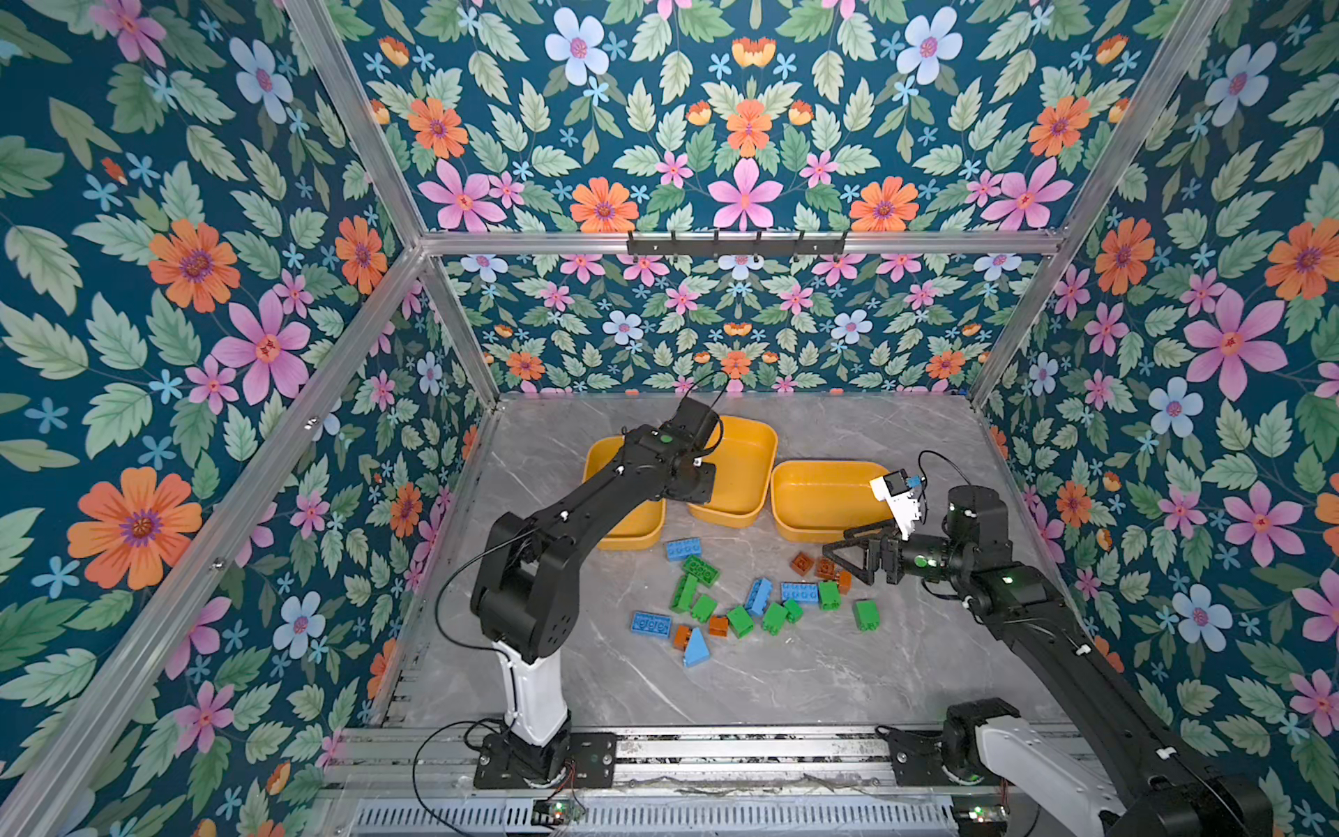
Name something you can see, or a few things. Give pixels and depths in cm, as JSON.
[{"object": "blue lego brick", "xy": [680, 549], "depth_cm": 95.6}, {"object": "blue lego brick", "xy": [661, 627], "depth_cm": 86.3}, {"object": "green lego brick", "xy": [867, 615], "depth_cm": 89.1}, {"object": "blue lego brick", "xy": [758, 596], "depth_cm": 87.9}, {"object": "aluminium front rail", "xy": [759, 780], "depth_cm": 73.8}, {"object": "blue flat lego brick", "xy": [800, 592], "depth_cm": 89.8}]
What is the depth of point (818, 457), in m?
1.110
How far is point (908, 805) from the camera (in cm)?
71.6
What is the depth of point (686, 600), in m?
0.881
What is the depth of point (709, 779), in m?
0.739
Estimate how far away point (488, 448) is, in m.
1.158
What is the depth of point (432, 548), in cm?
102.5
